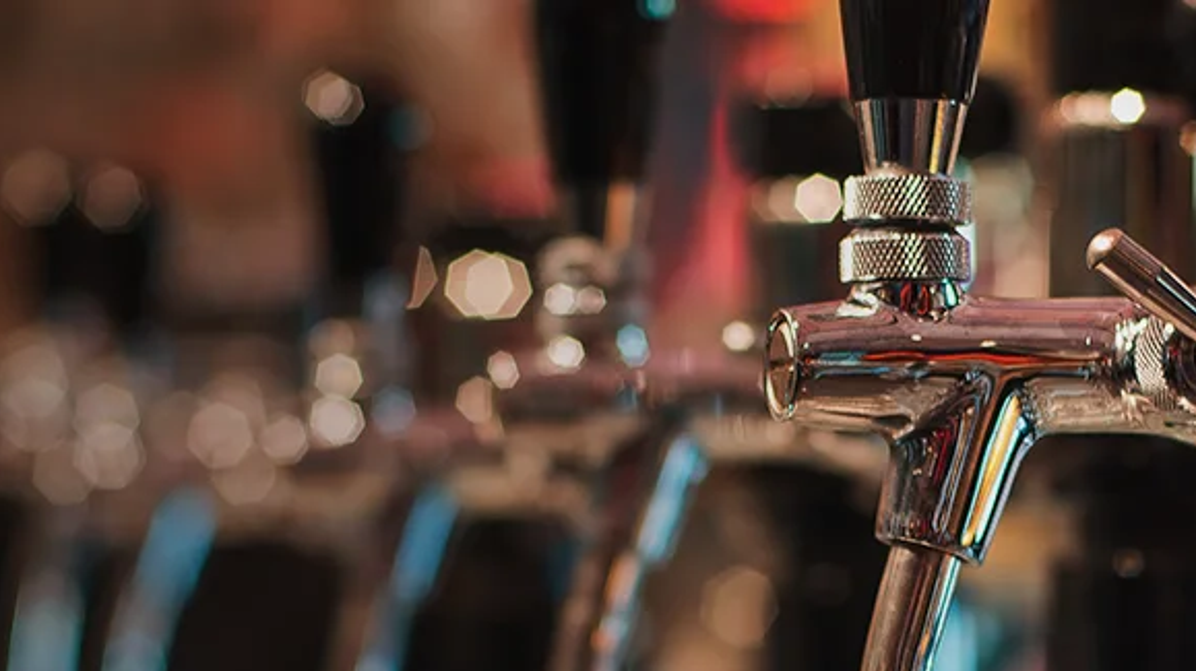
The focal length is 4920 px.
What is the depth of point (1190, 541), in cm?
118.8
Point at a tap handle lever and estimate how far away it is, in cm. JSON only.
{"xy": [356, 180], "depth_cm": 143.4}
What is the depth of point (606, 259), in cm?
122.8
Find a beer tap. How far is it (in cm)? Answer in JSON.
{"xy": [360, 471], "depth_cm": 138.6}
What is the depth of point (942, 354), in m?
0.998
